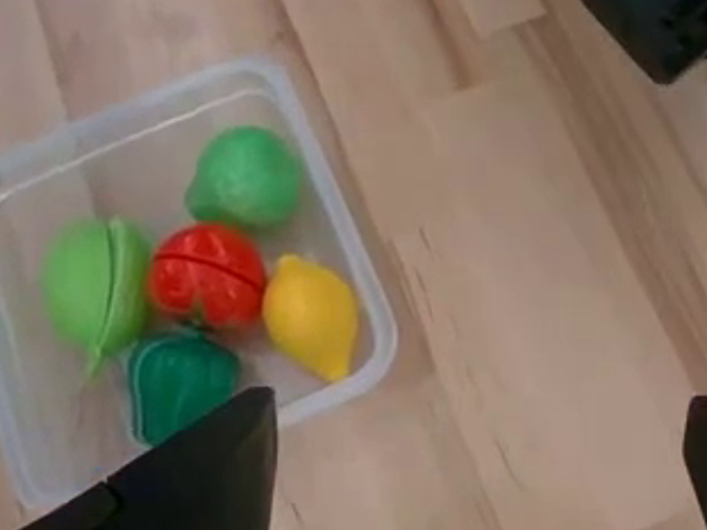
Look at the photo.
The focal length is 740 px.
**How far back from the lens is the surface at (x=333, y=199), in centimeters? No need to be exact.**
The surface at (x=333, y=199) appears at a camera distance of 33 cm.

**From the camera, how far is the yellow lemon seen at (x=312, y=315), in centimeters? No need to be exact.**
The yellow lemon seen at (x=312, y=315) has a depth from the camera of 34 cm.

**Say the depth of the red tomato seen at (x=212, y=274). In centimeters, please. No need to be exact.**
From the viewpoint of this photo, the red tomato seen at (x=212, y=274) is 33 cm away.

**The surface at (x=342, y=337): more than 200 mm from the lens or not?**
Yes

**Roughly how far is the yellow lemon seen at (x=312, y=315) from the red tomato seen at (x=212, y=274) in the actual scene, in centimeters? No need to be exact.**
Taking depth into account, the yellow lemon seen at (x=312, y=315) and the red tomato seen at (x=212, y=274) are 5 cm apart.

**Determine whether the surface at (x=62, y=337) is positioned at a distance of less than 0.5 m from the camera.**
Yes

